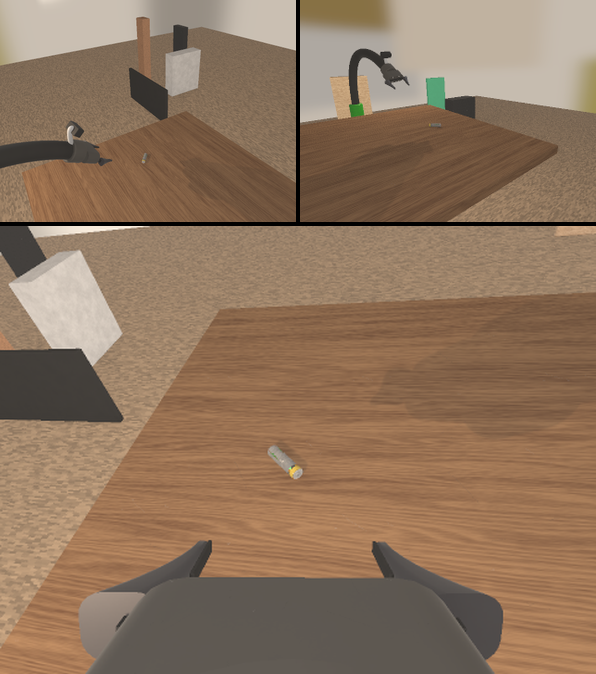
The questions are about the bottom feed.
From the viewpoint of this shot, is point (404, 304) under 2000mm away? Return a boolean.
true
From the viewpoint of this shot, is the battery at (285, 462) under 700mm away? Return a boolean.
true
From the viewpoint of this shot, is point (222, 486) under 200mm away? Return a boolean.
false
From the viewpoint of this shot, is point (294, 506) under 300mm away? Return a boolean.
false
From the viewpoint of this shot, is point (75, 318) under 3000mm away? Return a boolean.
true
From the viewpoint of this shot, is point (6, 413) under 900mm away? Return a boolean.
false
